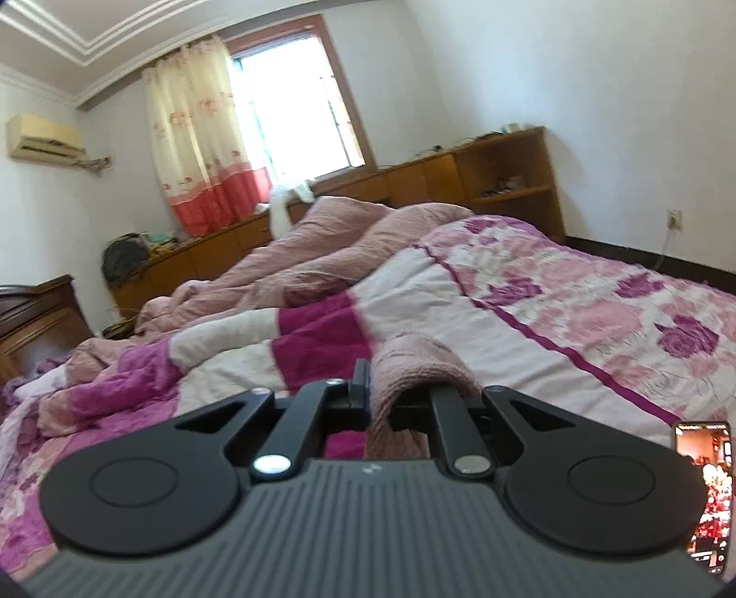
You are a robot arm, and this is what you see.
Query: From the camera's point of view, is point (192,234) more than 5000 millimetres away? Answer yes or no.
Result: no
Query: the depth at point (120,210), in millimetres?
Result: Its depth is about 2263 millimetres.
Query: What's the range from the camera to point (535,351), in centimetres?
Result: It's roughly 39.8 centimetres from the lens.
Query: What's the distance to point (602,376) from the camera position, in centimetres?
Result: The camera is 30.8 centimetres from point (602,376).
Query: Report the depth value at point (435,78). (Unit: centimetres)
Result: Estimated at 245.0 centimetres.
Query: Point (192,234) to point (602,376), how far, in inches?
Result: Around 103.8 inches.
